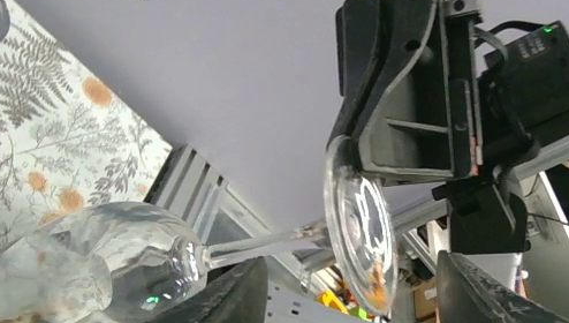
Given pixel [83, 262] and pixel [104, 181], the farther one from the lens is pixel [104, 181].
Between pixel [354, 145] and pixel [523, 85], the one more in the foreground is pixel [354, 145].
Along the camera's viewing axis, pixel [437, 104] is 23.9 centimeters out.
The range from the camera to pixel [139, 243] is 21.1 centimeters.
